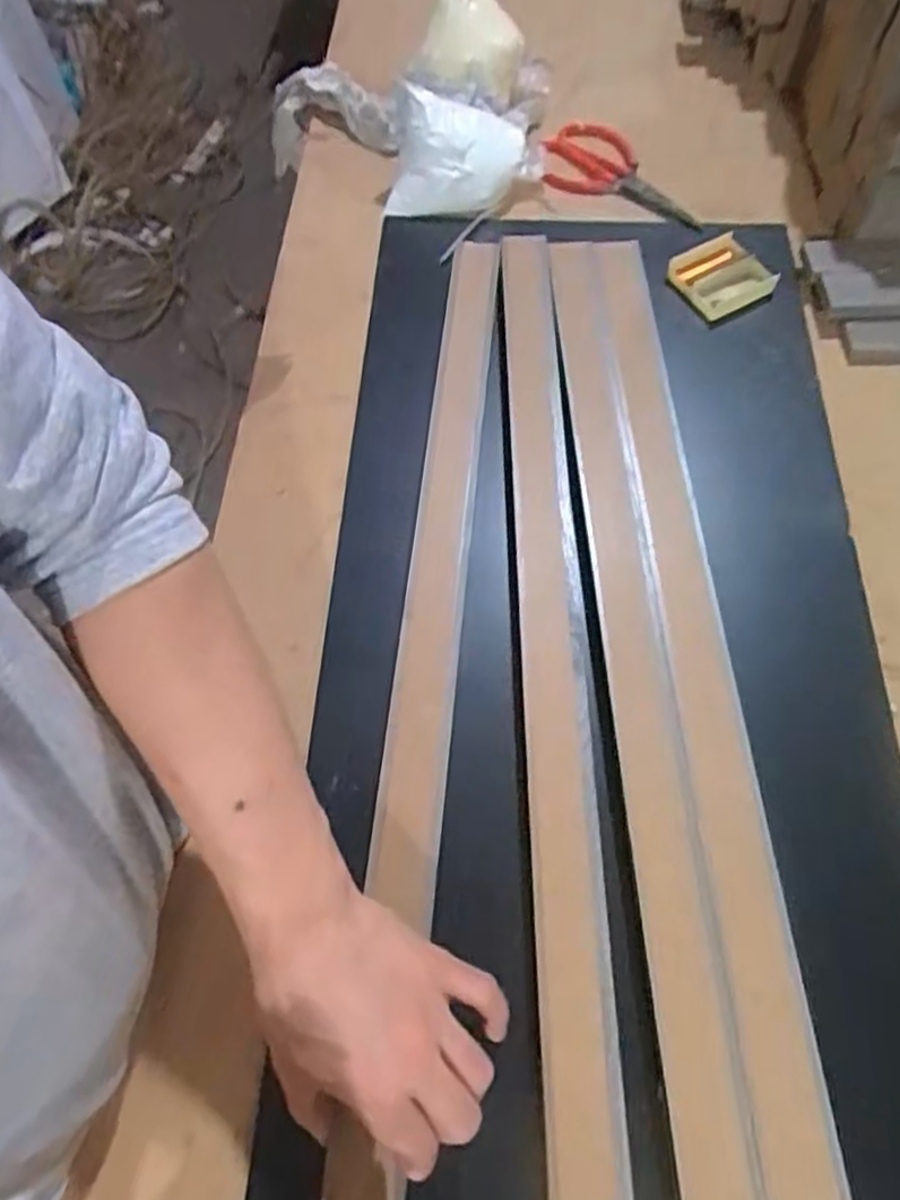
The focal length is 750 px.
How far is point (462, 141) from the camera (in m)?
0.70
